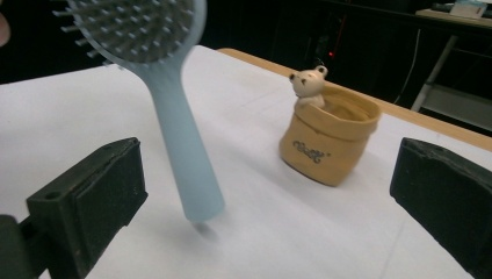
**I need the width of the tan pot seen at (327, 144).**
0.072 m

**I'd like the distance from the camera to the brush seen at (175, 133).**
0.163 m

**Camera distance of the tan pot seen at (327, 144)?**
0.227 m

